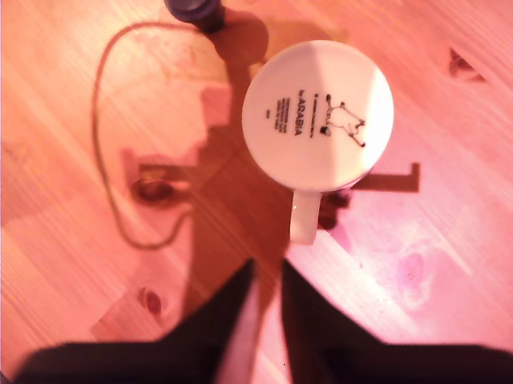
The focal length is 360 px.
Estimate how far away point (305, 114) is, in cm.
17.1
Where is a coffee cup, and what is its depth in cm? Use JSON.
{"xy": [319, 114], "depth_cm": 17.0}
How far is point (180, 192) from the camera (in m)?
0.27
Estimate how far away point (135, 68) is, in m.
0.27
